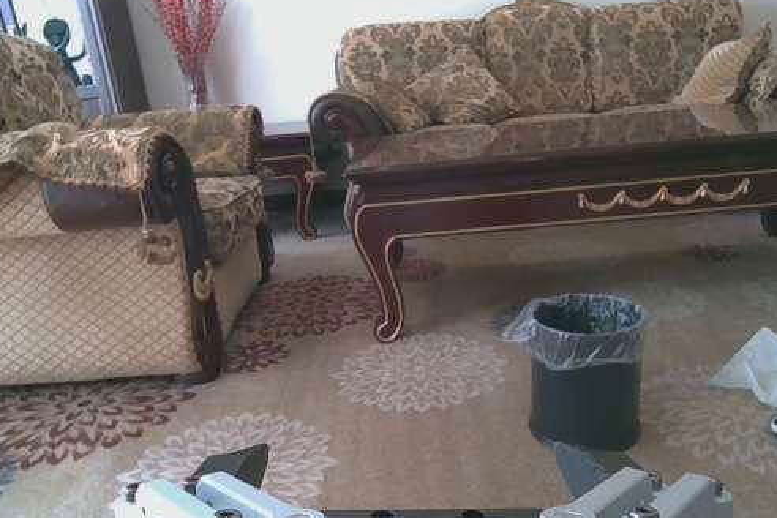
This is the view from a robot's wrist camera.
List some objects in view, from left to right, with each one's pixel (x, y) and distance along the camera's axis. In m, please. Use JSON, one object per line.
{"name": "floral cushion", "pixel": [217, 141], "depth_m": 2.200}
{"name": "floral cushion", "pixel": [231, 207], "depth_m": 1.788}
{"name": "wooden side table", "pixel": [285, 147], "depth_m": 2.855}
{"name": "floral cushion", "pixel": [397, 54], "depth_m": 3.185}
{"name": "floral cushion", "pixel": [400, 109], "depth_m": 2.841}
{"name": "floral cushion", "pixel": [460, 90], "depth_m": 3.030}
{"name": "black trash can", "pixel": [585, 349], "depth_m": 1.152}
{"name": "floral cushion", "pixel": [722, 76], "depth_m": 2.824}

